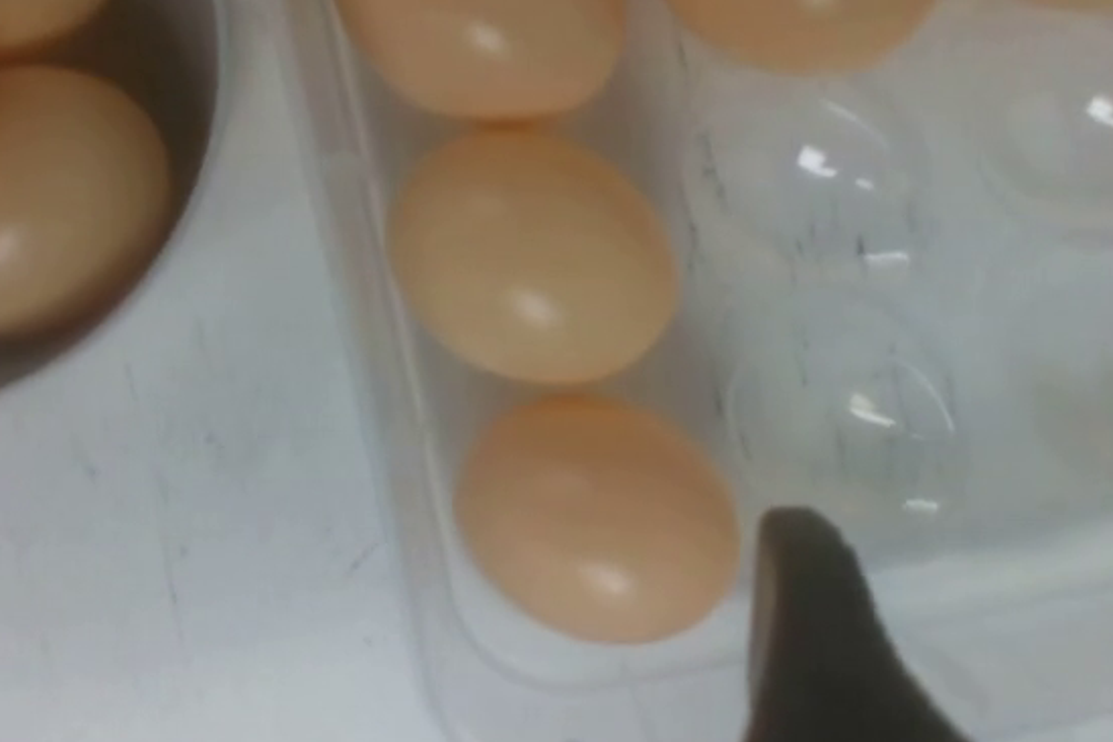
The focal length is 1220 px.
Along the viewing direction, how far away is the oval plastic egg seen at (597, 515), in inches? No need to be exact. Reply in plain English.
Relative to the camera, the oval plastic egg seen at (597, 515) sits at a depth of 9 inches.
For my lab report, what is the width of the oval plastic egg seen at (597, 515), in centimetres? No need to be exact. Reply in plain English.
Side to side, the width of the oval plastic egg seen at (597, 515) is about 6 centimetres.
